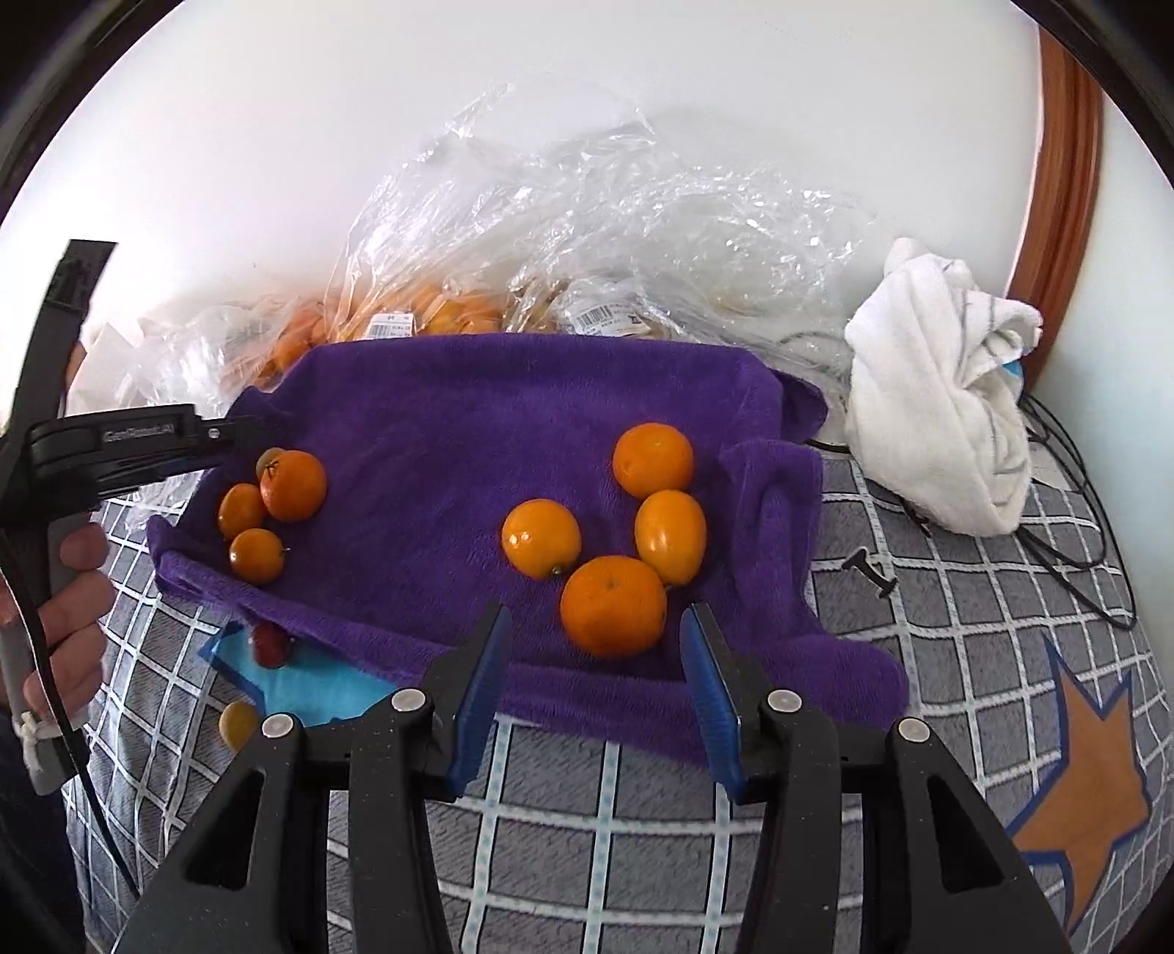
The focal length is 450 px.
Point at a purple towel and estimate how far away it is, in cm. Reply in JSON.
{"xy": [430, 435], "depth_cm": 26.5}
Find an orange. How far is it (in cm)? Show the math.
Pixel: (613, 607)
Opposite edges: (560, 606), (666, 606)
Apparent span = 666 - 560 = 106 px
Real span: about 4.0 cm
Depth = focal length * real span / apparent span = 450 * 4.0 / 106 = 17.0 cm
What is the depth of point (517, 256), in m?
0.32
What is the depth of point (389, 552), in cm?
21.1
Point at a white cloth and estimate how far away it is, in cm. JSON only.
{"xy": [935, 425], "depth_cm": 17.8}
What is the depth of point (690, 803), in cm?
13.6
